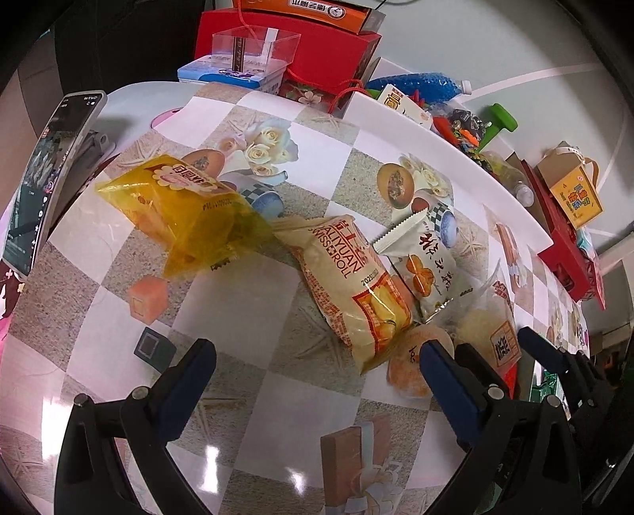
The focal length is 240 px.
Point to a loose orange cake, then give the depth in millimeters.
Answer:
(412,368), 137 millimeters

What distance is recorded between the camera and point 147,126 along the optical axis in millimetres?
172

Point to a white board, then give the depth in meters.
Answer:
(396, 131), 0.247 meters

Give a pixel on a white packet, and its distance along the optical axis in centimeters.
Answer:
(419, 261), 16.7 centimeters

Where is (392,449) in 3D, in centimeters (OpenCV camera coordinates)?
(5.3, 12.2, 13.0)

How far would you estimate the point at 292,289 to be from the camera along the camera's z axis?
0.154 metres

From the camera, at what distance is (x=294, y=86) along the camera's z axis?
0.332 metres

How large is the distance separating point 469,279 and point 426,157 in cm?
16.1

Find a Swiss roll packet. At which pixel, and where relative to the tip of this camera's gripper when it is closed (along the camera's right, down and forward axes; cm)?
(349, 285), offset (1.8, -2.8, -0.3)

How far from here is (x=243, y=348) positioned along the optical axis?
0.435 feet

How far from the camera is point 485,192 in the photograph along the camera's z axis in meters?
0.264

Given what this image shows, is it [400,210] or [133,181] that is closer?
[133,181]

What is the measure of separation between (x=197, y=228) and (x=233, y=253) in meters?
0.027

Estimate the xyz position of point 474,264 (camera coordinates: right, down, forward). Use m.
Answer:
(0.164, -0.008, 0.215)

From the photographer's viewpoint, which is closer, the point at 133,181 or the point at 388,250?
the point at 133,181

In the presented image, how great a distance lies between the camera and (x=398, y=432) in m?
0.136

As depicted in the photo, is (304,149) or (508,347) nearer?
(508,347)

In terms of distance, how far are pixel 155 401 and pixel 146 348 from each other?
0.071m

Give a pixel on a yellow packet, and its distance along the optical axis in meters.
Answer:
(182, 209), 0.105 meters

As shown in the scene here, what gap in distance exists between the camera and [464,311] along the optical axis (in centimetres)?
15.0

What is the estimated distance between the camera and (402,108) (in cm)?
30.5

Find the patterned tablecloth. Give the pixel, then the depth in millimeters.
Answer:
(246, 300), 143 millimeters

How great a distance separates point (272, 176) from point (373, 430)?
0.200 m
